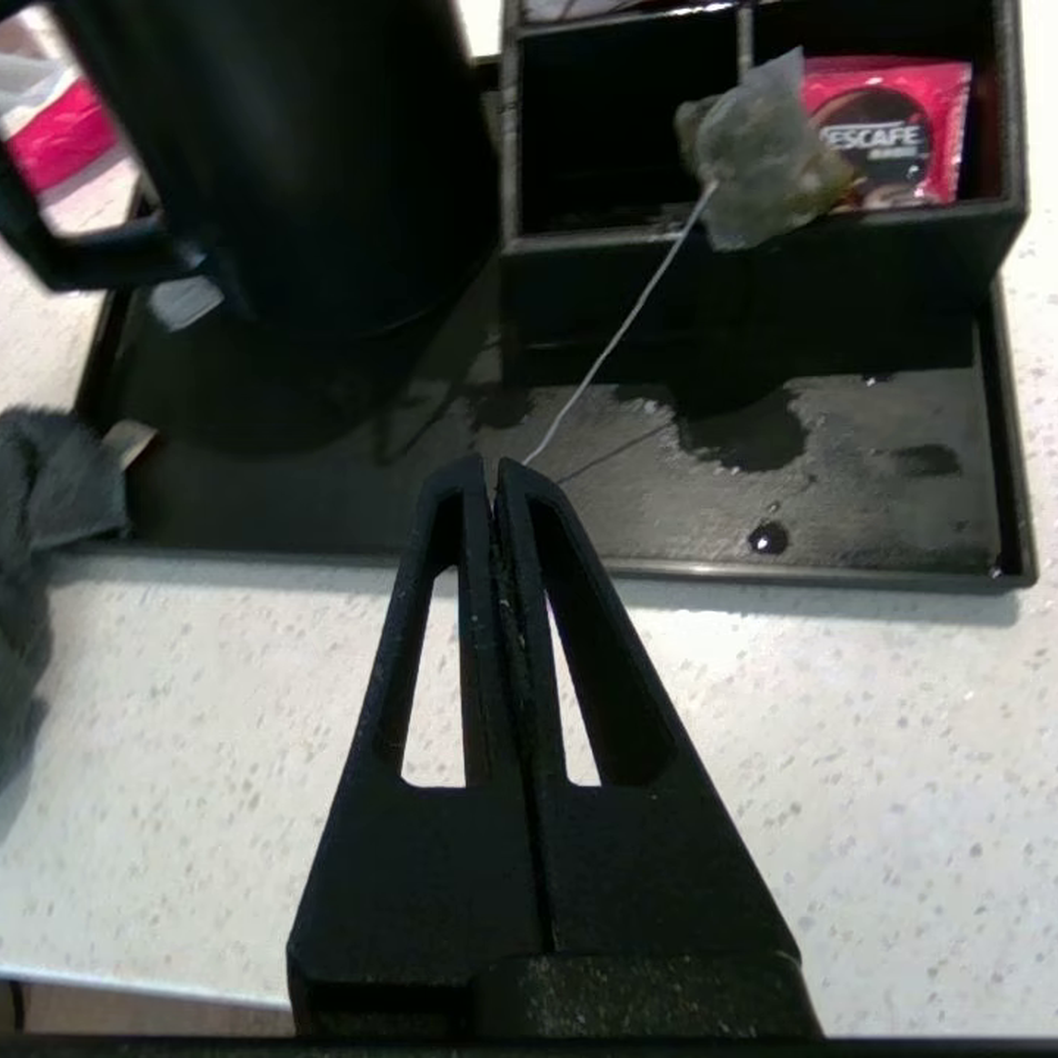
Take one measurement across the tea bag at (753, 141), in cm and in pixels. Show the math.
True size ~ 4.6 cm
Endpoints: (730, 90), (792, 228)
Apparent size = sqrt((792 - 730)**2 + (228 - 90)**2) = 151 px
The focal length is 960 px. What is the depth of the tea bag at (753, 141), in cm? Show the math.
Distance from the camera = focal length * true size / apparent size = 960 * 4.6 / 151 = 29.2 cm
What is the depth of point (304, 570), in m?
0.370
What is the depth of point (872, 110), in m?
0.322
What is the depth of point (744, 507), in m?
0.338
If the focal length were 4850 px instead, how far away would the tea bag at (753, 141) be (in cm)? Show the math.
Distance from the camera = focal length * true size / apparent size = 4850 * 4.6 / 151 = 147.7 cm
